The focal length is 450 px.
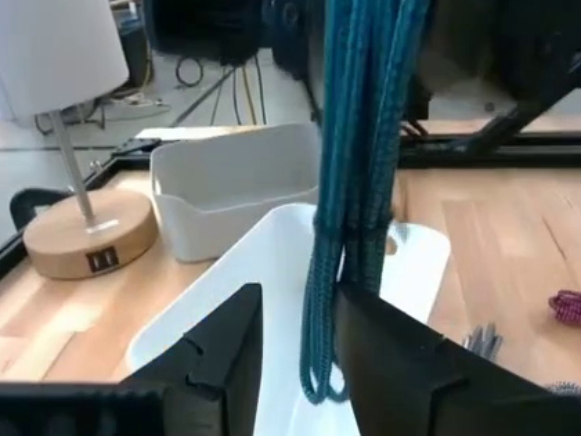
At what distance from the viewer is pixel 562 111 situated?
0.68 m

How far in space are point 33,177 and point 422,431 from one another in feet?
10.70

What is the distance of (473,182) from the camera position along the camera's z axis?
54.9cm

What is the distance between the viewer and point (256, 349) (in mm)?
89

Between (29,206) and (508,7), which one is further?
(29,206)

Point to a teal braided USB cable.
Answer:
(342, 176)

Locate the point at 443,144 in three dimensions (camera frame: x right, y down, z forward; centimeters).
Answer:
(19.6, -9.5, 59.8)

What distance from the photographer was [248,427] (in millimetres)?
83

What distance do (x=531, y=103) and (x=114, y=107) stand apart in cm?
427.0

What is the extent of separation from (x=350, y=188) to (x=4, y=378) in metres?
0.35

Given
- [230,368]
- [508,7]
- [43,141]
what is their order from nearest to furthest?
1. [230,368]
2. [508,7]
3. [43,141]

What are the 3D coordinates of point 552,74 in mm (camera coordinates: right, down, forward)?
(64, -35, 115)

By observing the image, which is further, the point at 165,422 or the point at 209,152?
the point at 209,152

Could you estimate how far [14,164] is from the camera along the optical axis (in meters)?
3.03

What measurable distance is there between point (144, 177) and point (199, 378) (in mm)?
613

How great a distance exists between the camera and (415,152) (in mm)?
589

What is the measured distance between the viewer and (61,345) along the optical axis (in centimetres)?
35.6

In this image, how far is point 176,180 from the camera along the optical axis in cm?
50.2
